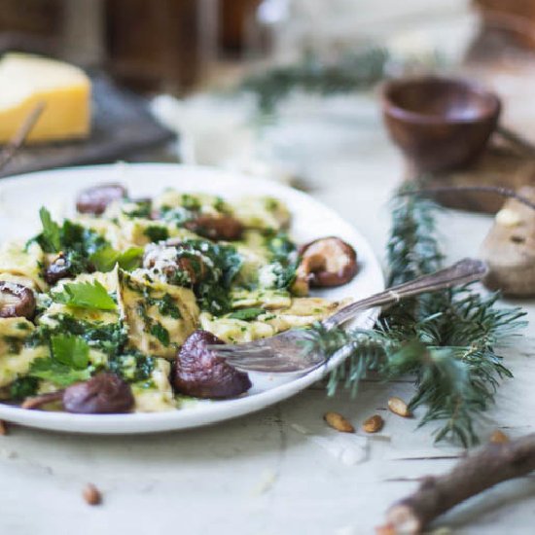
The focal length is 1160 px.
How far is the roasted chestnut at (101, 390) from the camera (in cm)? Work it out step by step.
Edge pixels: (61, 397), (132, 394)
Actual size: about 3.9 cm
Apparent size = sqrt((132 - 61)^2 + (397 - 394)^2) = 71 px
Depth = focal length * actual size / apparent size = 1160 * 3.9 / 71 = 63.7 cm
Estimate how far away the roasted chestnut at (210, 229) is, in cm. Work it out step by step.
Edge pixels: (184, 226), (243, 228)
Actual size: about 4.2 cm
Apparent size = sqrt((243 - 184)^2 + (228 - 226)^2) = 59 px
Depth = focal length * actual size / apparent size = 1160 * 4.2 / 59 = 82.6 cm
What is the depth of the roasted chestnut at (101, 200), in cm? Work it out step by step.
Edge pixels: (75, 207), (127, 191)
Actual size: about 4.0 cm
Apparent size = sqrt((127 - 75)^2 + (207 - 191)^2) = 54 px
Depth = focal length * actual size / apparent size = 1160 * 4.0 / 54 = 85.9 cm
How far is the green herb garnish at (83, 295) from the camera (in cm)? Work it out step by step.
Edge pixels: (51, 294), (114, 299)
Actual size: about 3.8 cm
Apparent size = sqrt((114 - 51)^2 + (299 - 294)^2) = 63 px
Depth = focal length * actual size / apparent size = 1160 * 3.8 / 63 = 70.0 cm
